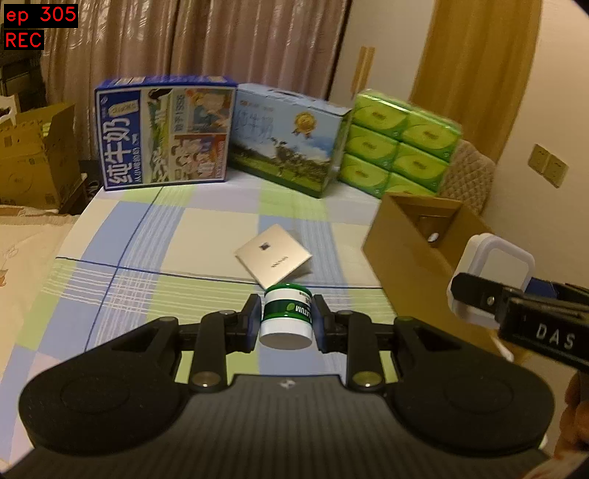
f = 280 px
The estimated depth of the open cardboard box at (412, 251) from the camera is 35.6cm.
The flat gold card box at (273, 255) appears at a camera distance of 41.5cm.
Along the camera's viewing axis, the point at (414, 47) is 61.4cm out.
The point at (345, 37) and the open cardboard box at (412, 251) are 129.4cm apart.
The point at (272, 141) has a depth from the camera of 58.2cm.
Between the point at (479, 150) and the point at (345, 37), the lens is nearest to the point at (479, 150).
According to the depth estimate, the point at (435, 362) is 6.1cm from the camera.
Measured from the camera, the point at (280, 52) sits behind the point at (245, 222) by 69.6cm.
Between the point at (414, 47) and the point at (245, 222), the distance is 71.1cm.
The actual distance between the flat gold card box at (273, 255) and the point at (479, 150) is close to 87.6cm.
